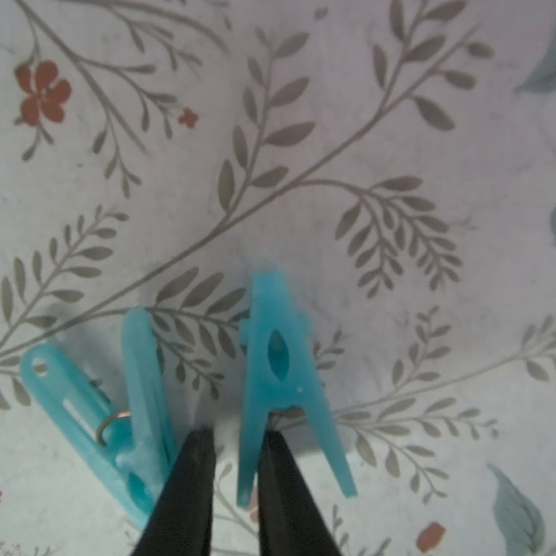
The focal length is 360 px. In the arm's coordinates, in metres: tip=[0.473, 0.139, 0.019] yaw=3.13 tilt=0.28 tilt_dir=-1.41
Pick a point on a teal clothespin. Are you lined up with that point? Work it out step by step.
Teal clothespin: pixel (274, 374)
Spot straight below the gripper: (235, 454)
Gap right in the picture: about 0.010 m
Gap up in the picture: about 0.024 m
Picture right, in the arm's axes = (cos(yaw), sin(yaw)) = (cos(3.13), sin(3.13)) = (-1.000, 0.012)
Picture up, in the arm's axes = (-sin(yaw), cos(yaw)) = (-0.012, -1.000)
Move = gap right * picture right + gap up * picture up = 0.010 * (-1.000, 0.012) + 0.024 * (-0.012, -1.000) = (-0.010, -0.024) m
New position = tip + move = (0.473, 0.139) + (-0.010, -0.024) = (0.463, 0.115) m
Distance to move = sqrt((-0.010)^2 + (-0.024)^2) = 0.026 m
Lined up (within 0.02 m)? 0.026 >= 0.02, so no
